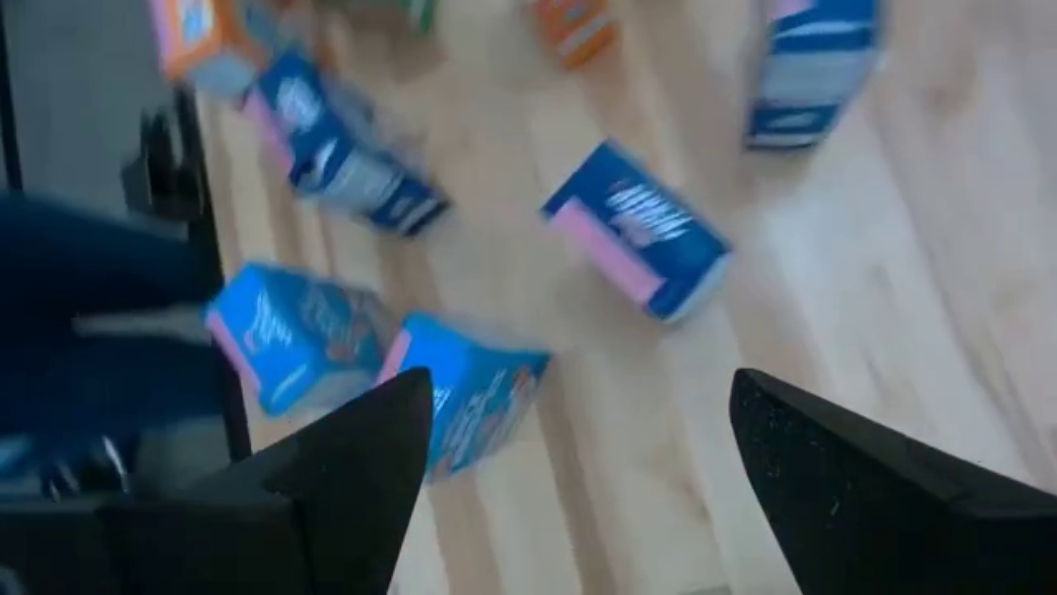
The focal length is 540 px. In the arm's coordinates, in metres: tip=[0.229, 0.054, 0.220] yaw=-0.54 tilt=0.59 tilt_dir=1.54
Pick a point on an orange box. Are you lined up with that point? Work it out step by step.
Orange box: at (578, 25)
Going straight down, the gripper lands at: (669, 386)
Error right in the picture ≈ -0.042 m
Error up in the picture ≈ 0.216 m
Picture right, in the arm's axes = (cos(yaw), sin(yaw)) = (cos(-0.54), sin(-0.54)) = (0.858, -0.514)
Picture up, in the arm's axes = (-sin(yaw), cos(yaw)) = (0.514, 0.858)
Move = error right * picture right + error up * picture up = -0.042 * (0.858, -0.514) + 0.216 * (0.514, 0.858) = (0.075, 0.207) m
Goal = tip + move = (0.229, 0.054) + (0.075, 0.207) = (0.304, 0.261) m
Distance to move = sqrt(0.075^2 + 0.207^2) = 0.220 m
Lined up (within 0.02 m)? 0.220 >= 0.02, so no
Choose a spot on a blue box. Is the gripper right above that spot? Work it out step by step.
Blue box: at (823, 32)
Going straight down, the gripper lands at: (669, 386)
Error right in the picture ≈ 0.072 m
Error up in the picture ≈ 0.135 m
Picture right, in the arm's axes = (cos(yaw), sin(yaw)) = (cos(-0.54), sin(-0.54)) = (0.858, -0.514)
Picture up, in the arm's axes = (-sin(yaw), cos(yaw)) = (0.514, 0.858)
Move = error right * picture right + error up * picture up = 0.072 * (0.858, -0.514) + 0.135 * (0.514, 0.858) = (0.131, 0.079) m
Goal = tip + move = (0.229, 0.054) + (0.131, 0.079) = (0.360, 0.133) m
Distance to move = sqrt(0.131^2 + 0.079^2) = 0.153 m
Lined up (within 0.02 m)? 0.153 >= 0.02, so no
